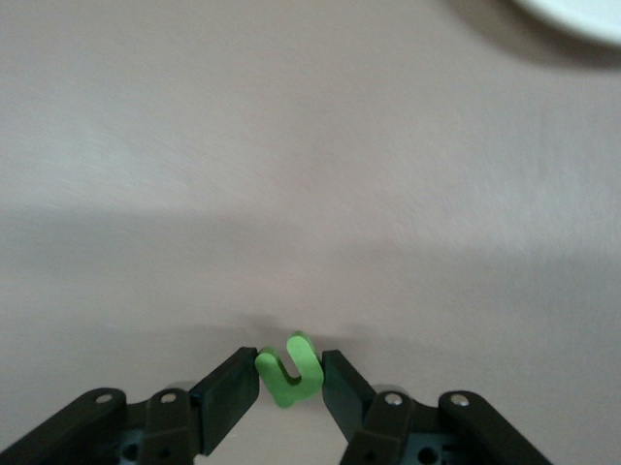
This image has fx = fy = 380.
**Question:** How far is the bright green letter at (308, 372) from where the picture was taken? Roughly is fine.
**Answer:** The camera sees the bright green letter at (308, 372) at a depth of 15cm.

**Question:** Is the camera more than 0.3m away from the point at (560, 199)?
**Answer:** Nope.

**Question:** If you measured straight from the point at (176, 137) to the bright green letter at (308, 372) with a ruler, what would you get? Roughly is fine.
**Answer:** As the crow flies, the point at (176, 137) to the bright green letter at (308, 372) is 13cm.

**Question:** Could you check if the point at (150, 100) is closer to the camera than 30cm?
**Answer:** Yep.

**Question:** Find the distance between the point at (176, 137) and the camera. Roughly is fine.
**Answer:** The camera is separated from the point at (176, 137) by 19cm.

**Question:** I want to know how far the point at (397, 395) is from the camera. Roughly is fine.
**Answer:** The camera sees the point at (397, 395) at a depth of 11cm.

